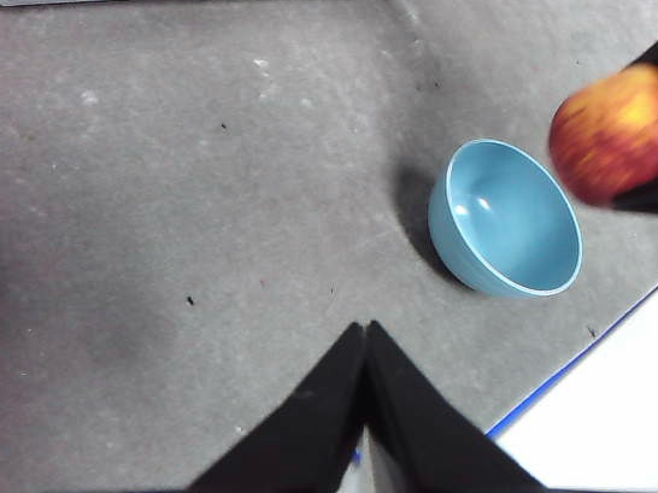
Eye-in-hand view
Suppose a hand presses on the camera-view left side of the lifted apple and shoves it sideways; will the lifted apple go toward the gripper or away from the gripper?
Away from the gripper
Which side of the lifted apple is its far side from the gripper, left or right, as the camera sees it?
Right
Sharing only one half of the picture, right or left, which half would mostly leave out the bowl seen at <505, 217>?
Left
